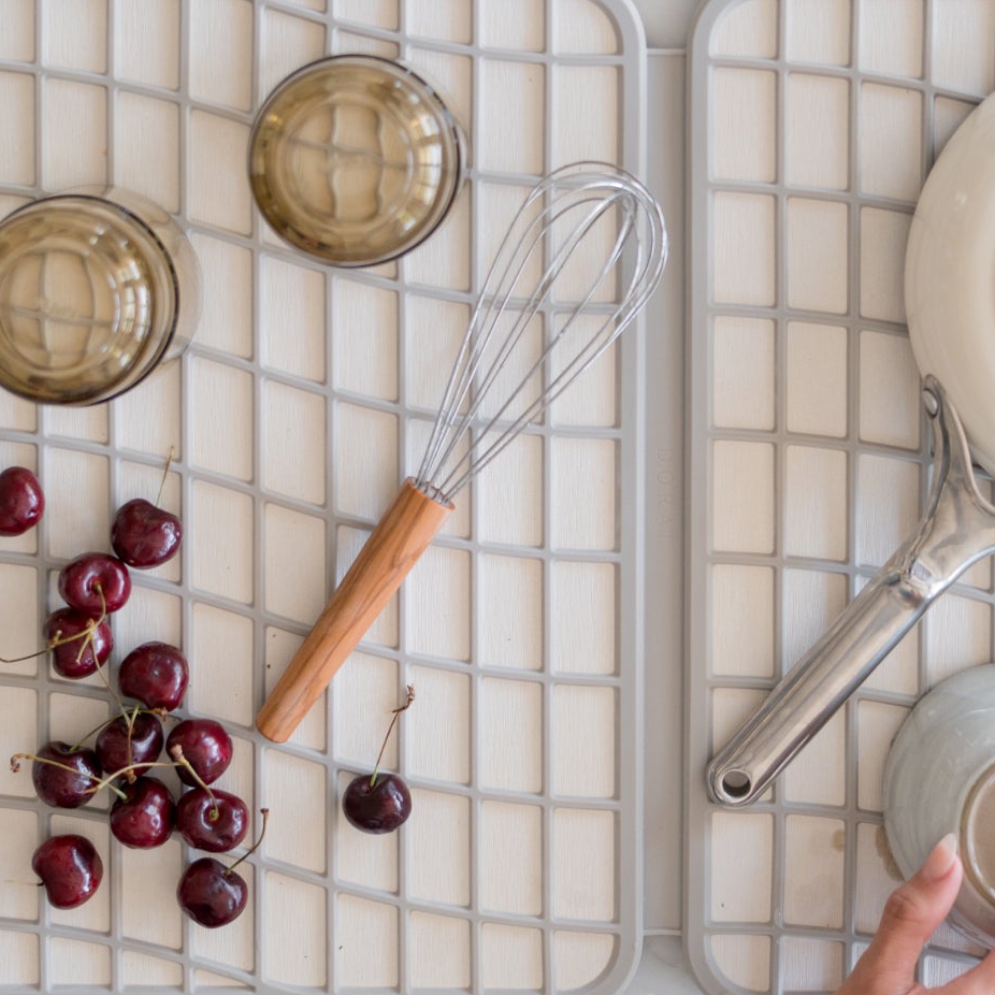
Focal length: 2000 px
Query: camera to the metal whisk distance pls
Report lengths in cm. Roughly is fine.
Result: Roughly 82 centimeters.
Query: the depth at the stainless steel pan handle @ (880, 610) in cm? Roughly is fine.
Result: Roughly 80 centimeters.
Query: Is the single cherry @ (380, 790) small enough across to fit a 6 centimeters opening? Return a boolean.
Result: True
